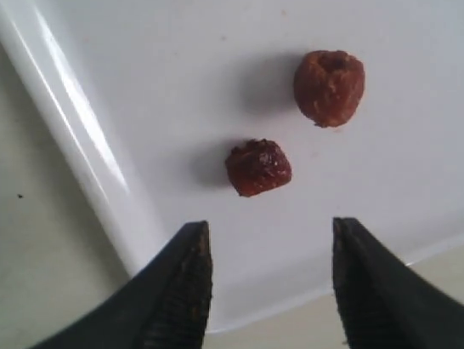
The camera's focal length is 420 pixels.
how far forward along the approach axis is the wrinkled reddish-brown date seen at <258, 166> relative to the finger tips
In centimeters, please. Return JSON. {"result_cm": 4.7}
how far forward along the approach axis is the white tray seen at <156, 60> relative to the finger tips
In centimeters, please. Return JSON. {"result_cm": 5.7}
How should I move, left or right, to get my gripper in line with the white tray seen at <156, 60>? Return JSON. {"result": "left"}
